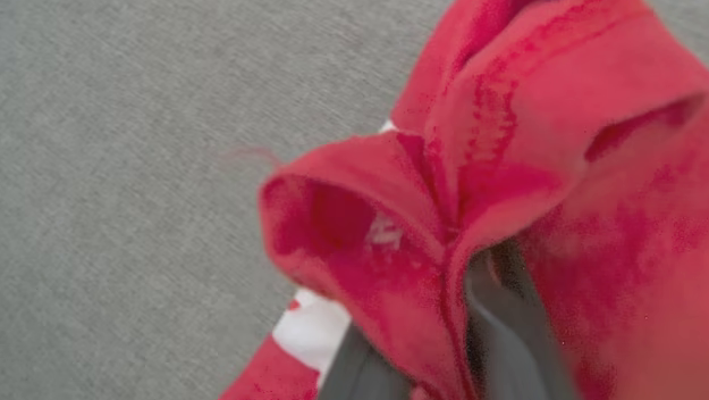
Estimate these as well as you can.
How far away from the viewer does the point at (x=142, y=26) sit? 20.0 centimeters
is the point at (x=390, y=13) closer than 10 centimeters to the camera no
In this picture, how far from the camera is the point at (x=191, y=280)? 18.4 centimeters
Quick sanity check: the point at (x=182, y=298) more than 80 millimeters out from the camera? yes
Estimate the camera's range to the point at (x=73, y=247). 20.0 centimeters
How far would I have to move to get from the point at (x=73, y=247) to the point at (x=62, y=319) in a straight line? 2.3 centimeters
